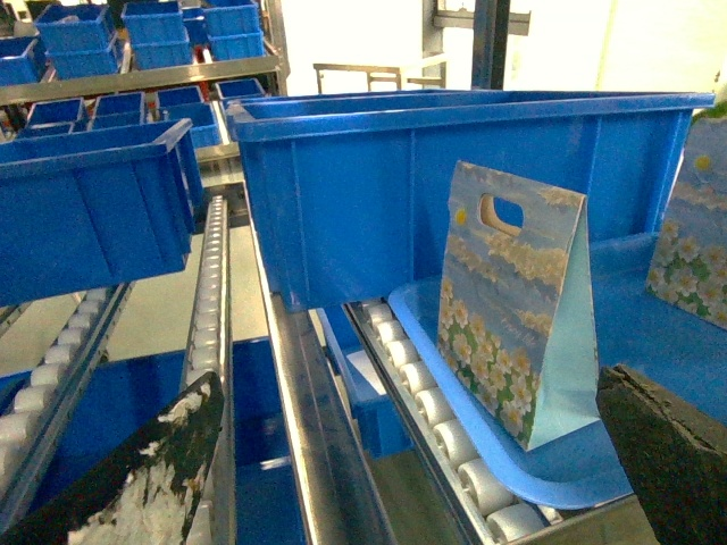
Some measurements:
Query: Gripper pointing at the flower gift bag seen at (516, 300) with under 5 centimeters of offset from its axis?
Result: nope
Query: What's the remaining forward stroke to the flower gift bag seen at (516, 300) (centimeters)?
Result: 14
